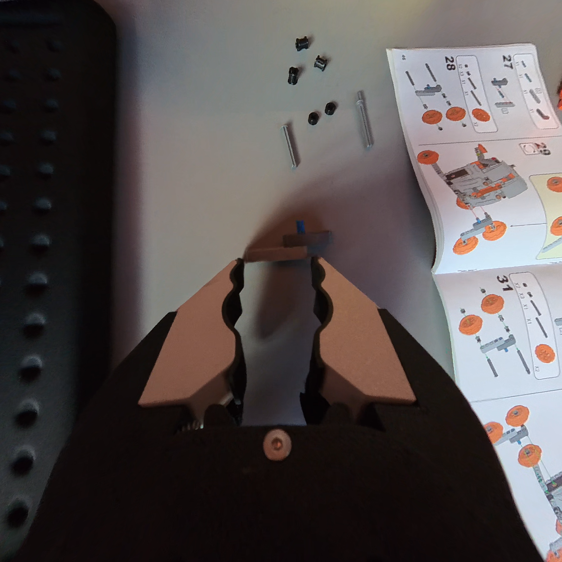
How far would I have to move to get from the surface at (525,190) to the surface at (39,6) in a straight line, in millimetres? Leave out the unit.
341
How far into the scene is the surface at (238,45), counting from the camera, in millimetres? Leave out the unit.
181
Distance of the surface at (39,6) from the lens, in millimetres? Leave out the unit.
151
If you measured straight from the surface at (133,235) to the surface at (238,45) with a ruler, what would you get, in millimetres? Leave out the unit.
166
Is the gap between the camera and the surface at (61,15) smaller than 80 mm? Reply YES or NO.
NO
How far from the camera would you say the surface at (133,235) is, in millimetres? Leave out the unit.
155
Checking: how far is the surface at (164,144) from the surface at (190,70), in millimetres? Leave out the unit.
63
